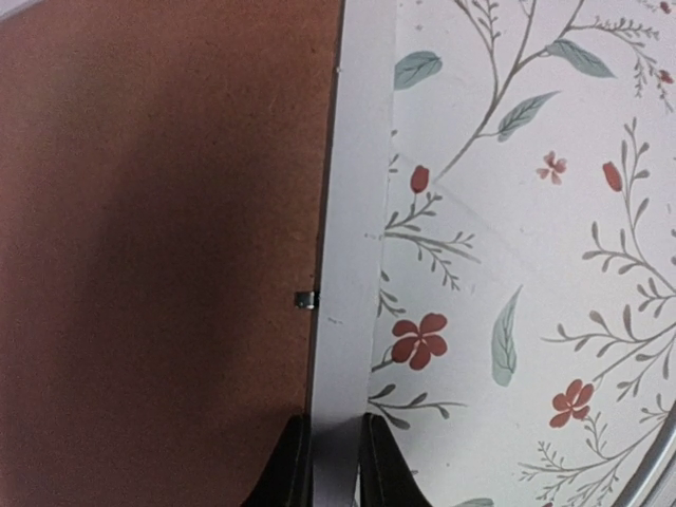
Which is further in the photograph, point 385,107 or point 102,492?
point 102,492

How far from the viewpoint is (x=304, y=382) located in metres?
0.099

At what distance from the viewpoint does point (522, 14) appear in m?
0.098

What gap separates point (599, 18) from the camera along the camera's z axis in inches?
3.71

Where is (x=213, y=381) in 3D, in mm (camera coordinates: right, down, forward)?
(-37, 40, 100)

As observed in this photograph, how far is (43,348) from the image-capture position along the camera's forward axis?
0.105 meters

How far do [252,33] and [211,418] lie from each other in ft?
0.397

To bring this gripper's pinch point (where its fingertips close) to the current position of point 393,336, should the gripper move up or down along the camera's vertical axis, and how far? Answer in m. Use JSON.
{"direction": "up", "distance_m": 0.026}

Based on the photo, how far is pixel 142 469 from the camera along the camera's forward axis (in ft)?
0.339

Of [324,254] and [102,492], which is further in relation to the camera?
[102,492]

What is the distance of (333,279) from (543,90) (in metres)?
0.093

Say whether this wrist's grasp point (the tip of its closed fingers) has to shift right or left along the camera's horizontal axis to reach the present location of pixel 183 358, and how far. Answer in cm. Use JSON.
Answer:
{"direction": "left", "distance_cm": 4.7}

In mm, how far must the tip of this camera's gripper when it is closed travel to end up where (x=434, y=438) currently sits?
35

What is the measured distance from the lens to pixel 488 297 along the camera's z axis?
0.102 m

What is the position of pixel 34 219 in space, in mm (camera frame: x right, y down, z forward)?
(-114, -11, 104)

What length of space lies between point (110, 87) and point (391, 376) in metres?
0.135

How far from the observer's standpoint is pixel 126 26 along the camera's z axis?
99 millimetres

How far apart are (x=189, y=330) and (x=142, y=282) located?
0.070ft

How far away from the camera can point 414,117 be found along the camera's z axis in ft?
0.337

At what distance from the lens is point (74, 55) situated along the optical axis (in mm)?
102

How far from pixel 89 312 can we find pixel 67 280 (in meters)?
0.015

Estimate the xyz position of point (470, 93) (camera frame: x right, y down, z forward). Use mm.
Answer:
(43, -49, 101)

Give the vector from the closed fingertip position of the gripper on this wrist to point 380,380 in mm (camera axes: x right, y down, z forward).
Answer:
(14, -11, 11)

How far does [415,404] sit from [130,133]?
12.5 cm
